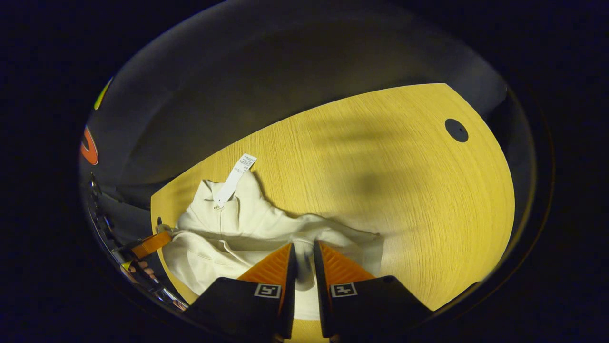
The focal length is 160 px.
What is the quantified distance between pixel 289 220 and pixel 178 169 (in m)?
0.382

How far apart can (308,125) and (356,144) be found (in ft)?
0.328

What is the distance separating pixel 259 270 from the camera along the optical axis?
85mm

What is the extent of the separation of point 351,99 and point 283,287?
13.34 inches

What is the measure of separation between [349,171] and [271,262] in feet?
0.553

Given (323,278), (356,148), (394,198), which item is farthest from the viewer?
(356,148)

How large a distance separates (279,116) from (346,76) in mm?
164

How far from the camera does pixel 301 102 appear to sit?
0.268 meters

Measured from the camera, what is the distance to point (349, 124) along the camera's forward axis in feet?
0.800

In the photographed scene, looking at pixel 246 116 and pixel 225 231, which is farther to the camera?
pixel 246 116

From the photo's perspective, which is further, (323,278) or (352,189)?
(352,189)

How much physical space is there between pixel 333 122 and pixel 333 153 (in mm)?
74

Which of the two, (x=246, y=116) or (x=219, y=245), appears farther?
(x=246, y=116)

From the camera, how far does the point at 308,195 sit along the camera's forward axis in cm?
22.0

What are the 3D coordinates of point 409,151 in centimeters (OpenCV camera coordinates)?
(16.2, -4.3, 19.4)

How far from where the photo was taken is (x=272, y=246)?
0.593ft

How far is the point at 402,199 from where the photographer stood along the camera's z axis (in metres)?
0.176

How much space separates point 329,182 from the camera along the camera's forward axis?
0.218 meters

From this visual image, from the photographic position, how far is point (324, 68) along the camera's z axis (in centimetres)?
19.5

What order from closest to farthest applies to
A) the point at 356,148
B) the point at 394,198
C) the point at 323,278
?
the point at 323,278 < the point at 394,198 < the point at 356,148

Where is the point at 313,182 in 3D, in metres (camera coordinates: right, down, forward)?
(0.012, 0.011, 0.225)

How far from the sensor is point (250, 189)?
0.743 feet

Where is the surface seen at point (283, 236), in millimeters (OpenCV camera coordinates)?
(-30, 93, 189)
